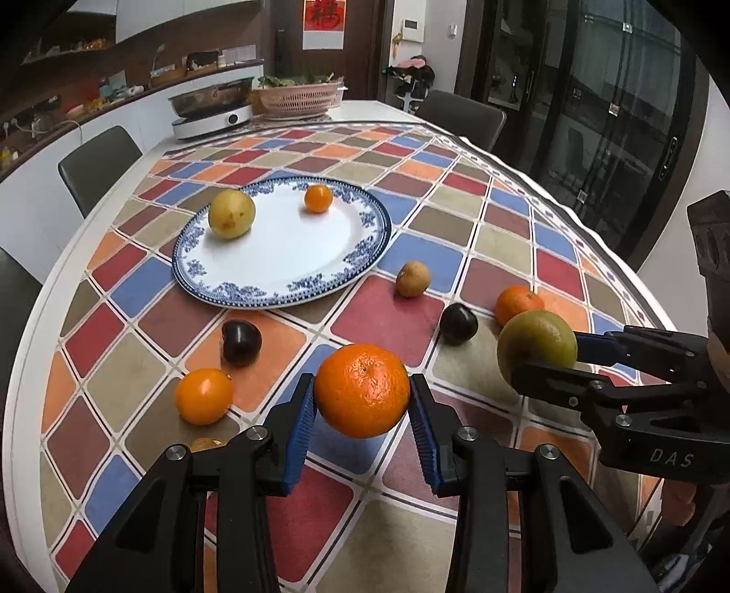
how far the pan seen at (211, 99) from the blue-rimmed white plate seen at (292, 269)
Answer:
0.66 m.
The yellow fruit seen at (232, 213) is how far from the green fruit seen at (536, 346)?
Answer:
0.26 m.
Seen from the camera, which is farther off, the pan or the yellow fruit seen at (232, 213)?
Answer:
The pan.
